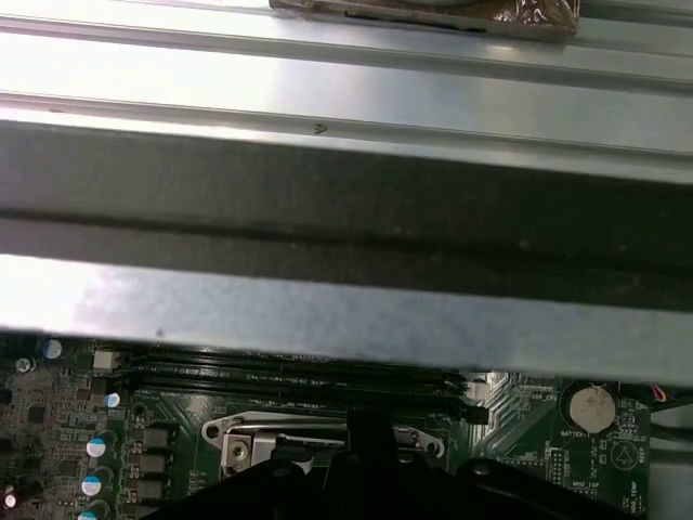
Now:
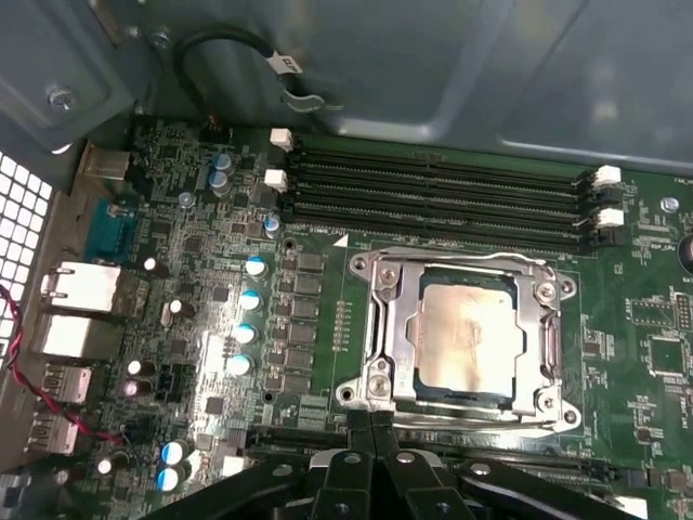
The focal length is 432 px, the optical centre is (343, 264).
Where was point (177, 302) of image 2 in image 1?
[11, 497]
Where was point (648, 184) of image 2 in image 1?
hidden
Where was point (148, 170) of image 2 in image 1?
out of view
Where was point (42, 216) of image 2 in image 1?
out of view
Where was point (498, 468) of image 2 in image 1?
on the gripper
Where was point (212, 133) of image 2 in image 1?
hidden
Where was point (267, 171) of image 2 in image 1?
[96, 354]
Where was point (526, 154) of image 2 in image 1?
hidden
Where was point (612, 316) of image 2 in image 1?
hidden
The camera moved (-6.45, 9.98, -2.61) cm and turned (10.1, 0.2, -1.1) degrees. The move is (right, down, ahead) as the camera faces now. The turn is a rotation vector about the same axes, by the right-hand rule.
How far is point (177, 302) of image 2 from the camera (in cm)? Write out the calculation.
Same point in image 1: (11, 497)
Lens distortion: small
Without the rotation = (11, 497) rotated by (-10.1, -0.2, 1.1) degrees = (-38, 600)
Parallax in y = 600 - 302 = 298 px
Pixels from centre = 600 - 264 = 336 px
Depth = (focal length * move down - pixels from centre * move ahead) / parallax = (432 * 9.98 - 336 * (-2.61)) / 298 = (4311.36 - (-876.96)) / 298 = 5188.32 / 298 = 17.4 cm
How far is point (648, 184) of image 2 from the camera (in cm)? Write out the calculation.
Same point in image 1: hidden, so can't triangulate
Depth by eye ~ 20.8 cm
